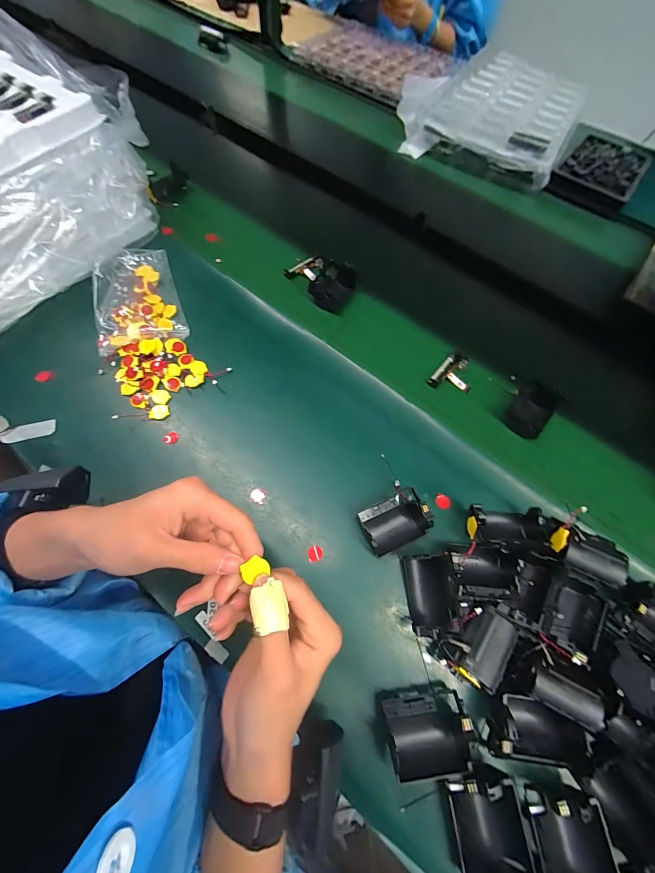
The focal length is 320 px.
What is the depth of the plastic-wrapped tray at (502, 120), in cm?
70.1
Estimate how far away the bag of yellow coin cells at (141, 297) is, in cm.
46.3
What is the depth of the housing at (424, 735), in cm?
28.5
